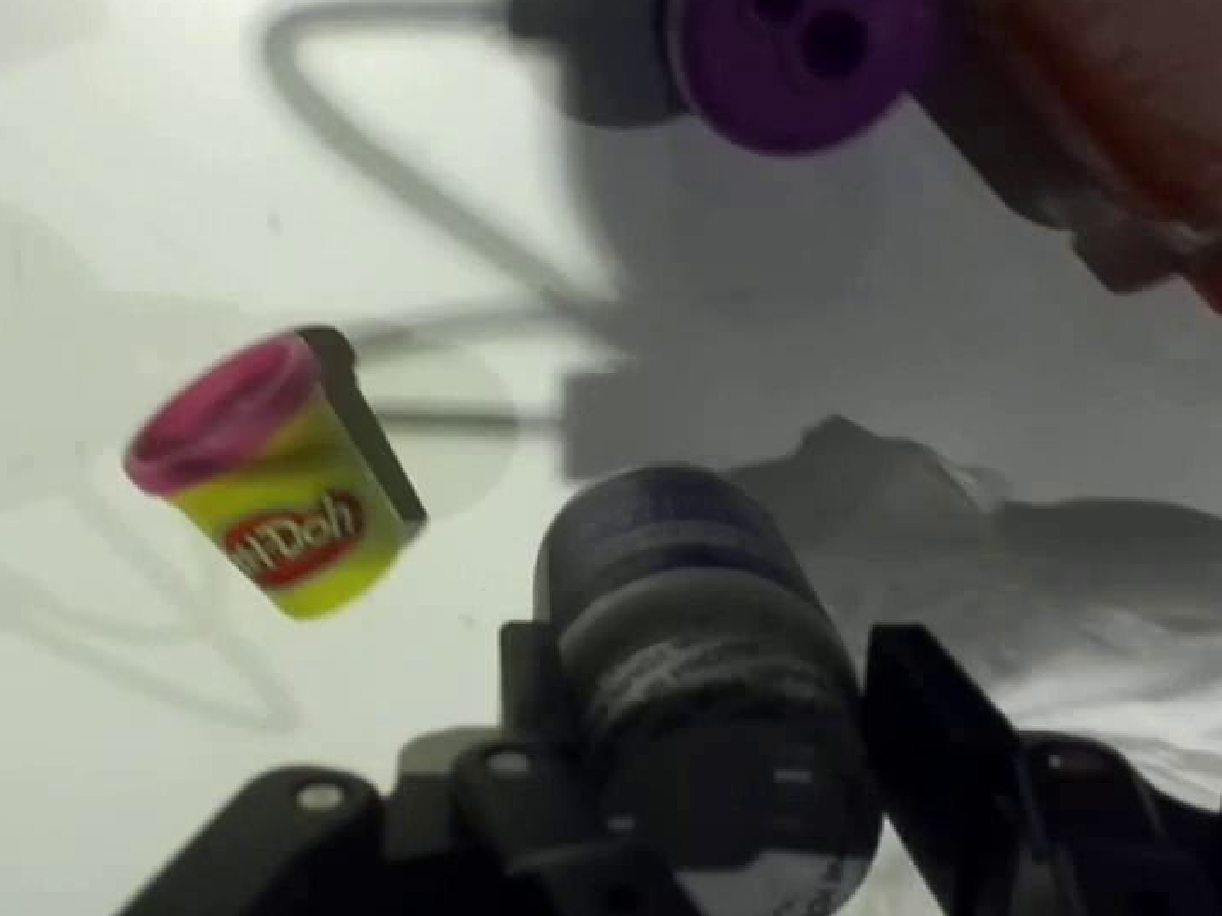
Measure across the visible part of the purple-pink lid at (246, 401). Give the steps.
Actual size ≈ 4.9 cm
Opposite edges: (137, 484), (312, 353)
Apparent size = √((312 - 137)² + (484 - 353)²) = 219 px
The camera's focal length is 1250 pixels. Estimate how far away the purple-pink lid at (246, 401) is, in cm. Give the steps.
Distance from the camera = focal length · actual size / apparent size = 1250 · 4.9 / 219 = 28.0 cm
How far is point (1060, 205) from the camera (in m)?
0.283
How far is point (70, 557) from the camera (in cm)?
33.9
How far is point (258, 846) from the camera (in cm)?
11.0
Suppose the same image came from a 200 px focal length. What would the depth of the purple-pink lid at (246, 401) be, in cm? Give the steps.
Distance from the camera = focal length · actual size / apparent size = 200 · 4.9 / 219 = 4.5 cm
